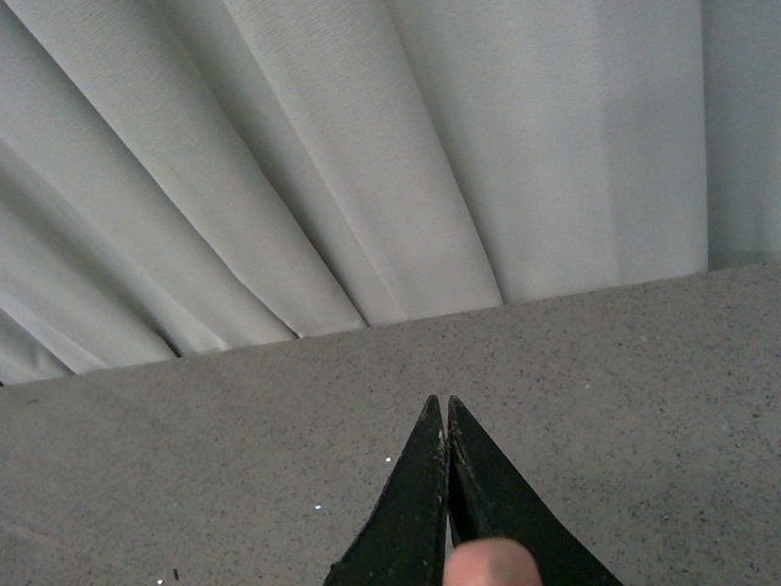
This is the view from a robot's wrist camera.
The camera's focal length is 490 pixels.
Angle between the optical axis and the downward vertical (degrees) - 51 degrees
